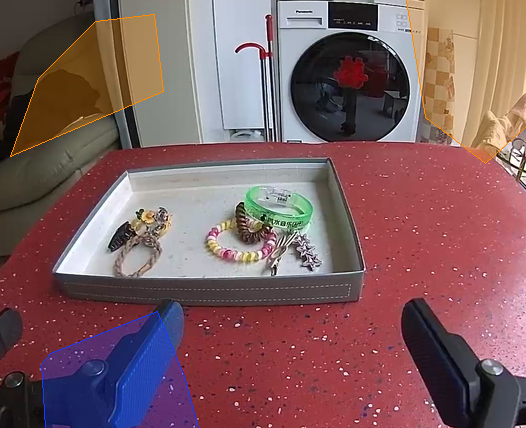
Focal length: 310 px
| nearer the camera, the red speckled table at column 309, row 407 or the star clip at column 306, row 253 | The red speckled table. |
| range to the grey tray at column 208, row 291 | 10 inches. |
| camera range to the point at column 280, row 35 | 43 inches. |
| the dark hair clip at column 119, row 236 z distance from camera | 13 inches. |
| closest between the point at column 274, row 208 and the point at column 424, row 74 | The point at column 274, row 208. |
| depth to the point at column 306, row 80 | 46 inches. |
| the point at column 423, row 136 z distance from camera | 50 inches. |
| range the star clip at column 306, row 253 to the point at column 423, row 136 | 50 inches. |
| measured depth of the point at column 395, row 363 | 8 inches. |
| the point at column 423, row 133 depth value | 50 inches. |
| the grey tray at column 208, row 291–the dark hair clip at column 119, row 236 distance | 6 inches. |
